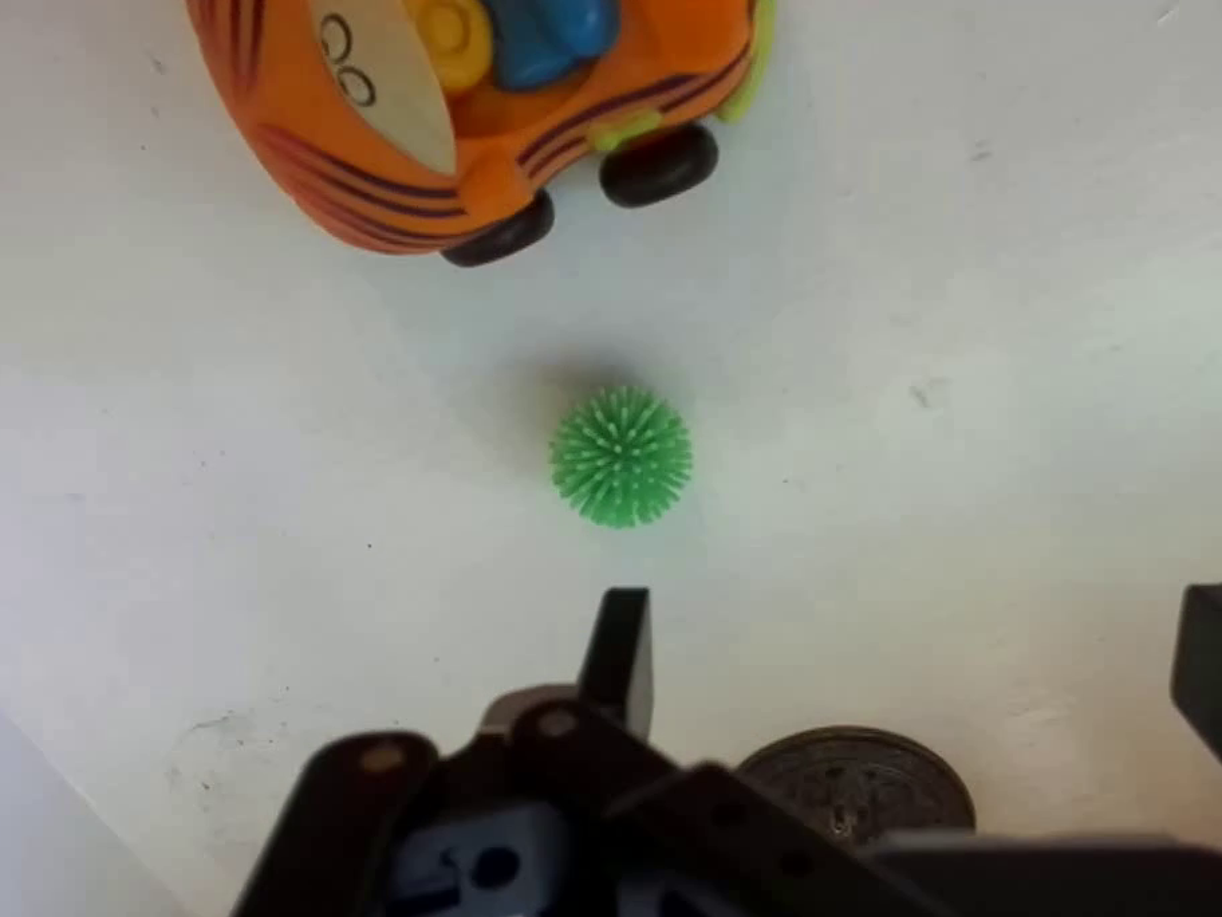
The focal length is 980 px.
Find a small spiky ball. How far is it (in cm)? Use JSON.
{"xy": [618, 447], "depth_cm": 25.6}
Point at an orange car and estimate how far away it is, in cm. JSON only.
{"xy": [416, 142], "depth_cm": 19.0}
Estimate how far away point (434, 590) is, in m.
0.309
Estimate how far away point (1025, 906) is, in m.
0.087
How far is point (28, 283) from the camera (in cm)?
26.6
